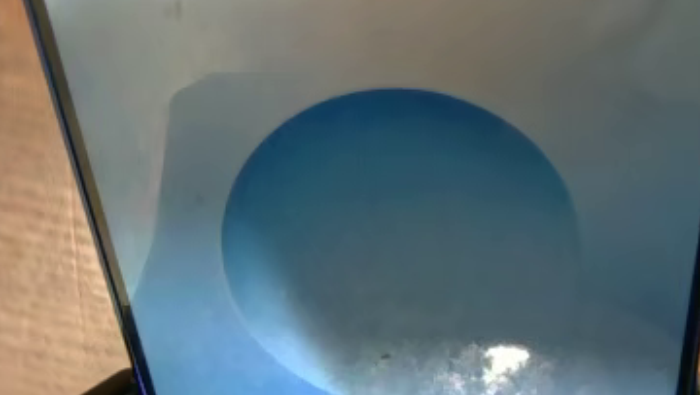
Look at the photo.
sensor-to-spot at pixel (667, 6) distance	6 cm
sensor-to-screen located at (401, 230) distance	7 cm
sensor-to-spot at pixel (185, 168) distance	7 cm
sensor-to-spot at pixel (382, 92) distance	7 cm
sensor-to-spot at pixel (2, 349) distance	17 cm
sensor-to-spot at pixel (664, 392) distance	8 cm
